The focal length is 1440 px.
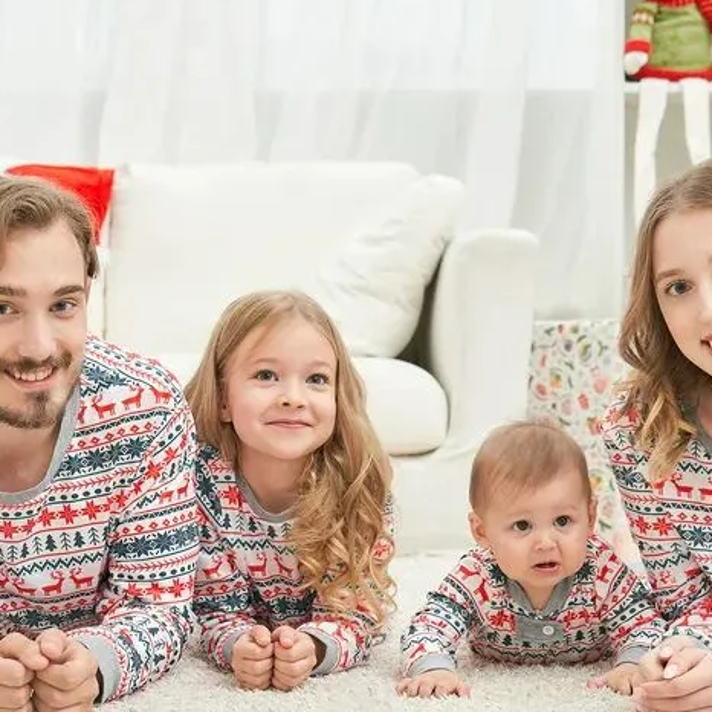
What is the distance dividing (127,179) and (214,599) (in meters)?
1.67

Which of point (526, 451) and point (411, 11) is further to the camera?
point (411, 11)

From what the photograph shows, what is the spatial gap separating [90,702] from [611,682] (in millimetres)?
554

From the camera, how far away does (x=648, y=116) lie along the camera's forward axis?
380 cm

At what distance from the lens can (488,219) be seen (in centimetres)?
383

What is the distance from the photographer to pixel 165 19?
3.74 m

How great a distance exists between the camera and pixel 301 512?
169cm

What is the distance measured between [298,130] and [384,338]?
1116 mm

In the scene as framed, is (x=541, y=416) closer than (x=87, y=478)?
No

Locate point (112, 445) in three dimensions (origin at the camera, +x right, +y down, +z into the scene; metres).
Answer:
(-0.26, 0.10, 1.55)

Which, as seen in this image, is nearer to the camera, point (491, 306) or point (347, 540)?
point (347, 540)

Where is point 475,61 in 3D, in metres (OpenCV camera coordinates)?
(0.32, -0.78, 3.85)

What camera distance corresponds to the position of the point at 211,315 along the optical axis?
10.1 ft

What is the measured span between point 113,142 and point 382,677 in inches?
94.3

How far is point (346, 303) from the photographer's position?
2.84 meters

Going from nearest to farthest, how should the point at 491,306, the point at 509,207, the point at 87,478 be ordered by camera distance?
the point at 87,478 < the point at 491,306 < the point at 509,207

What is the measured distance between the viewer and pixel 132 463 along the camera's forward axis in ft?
5.09

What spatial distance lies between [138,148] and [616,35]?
1292mm

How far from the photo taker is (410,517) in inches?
104

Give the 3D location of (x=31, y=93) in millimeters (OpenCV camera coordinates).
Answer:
(-829, -668, 3723)

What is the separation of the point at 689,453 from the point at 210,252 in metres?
1.70

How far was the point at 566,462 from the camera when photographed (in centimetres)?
160

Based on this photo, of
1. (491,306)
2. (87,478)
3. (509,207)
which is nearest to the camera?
(87,478)
